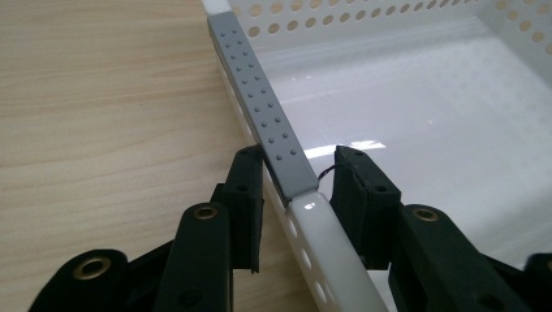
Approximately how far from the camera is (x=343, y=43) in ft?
0.765

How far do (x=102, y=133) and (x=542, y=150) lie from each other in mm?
307

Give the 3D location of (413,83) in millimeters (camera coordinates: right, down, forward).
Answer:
(109, -58, 224)

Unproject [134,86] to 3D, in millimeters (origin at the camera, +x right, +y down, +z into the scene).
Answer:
(-96, -47, 191)

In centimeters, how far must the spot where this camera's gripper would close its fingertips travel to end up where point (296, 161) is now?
2.5

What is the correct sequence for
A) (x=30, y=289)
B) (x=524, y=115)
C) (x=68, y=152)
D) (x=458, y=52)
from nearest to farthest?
(x=30, y=289), (x=68, y=152), (x=524, y=115), (x=458, y=52)

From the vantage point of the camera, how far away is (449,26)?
262 millimetres

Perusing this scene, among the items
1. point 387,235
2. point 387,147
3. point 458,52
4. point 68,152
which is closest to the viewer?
point 387,235

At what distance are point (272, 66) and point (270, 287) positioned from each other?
0.502ft

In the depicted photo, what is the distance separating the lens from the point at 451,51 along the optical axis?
0.809 feet

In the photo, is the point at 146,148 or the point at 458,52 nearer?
the point at 146,148

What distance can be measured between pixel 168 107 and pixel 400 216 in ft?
0.527

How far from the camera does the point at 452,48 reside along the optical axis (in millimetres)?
249

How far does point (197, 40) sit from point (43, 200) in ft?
0.484

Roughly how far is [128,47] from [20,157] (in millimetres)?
101

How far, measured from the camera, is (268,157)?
9.0 cm

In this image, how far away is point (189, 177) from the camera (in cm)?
16.5

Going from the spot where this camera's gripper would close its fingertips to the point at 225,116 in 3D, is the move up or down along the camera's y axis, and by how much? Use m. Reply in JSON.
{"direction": "up", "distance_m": 0.034}

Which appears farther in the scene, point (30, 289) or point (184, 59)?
point (184, 59)

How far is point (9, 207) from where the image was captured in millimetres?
145

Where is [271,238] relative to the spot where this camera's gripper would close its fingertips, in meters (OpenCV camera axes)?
(-0.012, 0.037, 0.040)

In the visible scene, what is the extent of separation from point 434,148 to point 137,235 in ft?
0.646

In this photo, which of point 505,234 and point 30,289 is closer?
point 30,289

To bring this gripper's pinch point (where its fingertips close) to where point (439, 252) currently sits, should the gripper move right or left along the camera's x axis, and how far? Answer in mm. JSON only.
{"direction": "right", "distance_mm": 25}

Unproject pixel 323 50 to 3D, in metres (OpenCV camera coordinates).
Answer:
(0.038, -0.086, 0.229)

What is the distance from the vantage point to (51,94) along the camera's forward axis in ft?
0.591

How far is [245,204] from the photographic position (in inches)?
2.96
